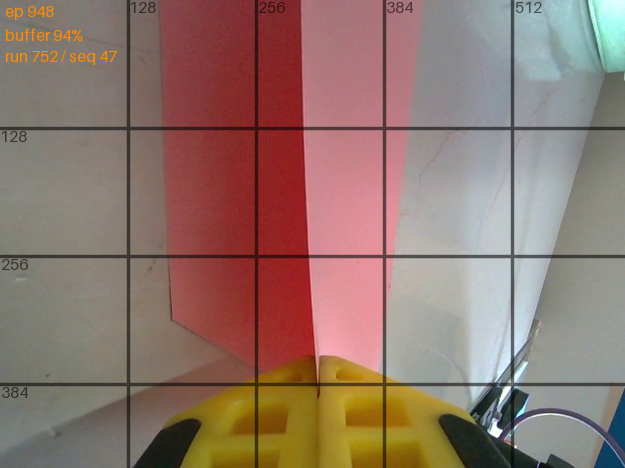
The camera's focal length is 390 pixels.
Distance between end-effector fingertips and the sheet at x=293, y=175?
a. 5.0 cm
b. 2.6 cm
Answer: a.
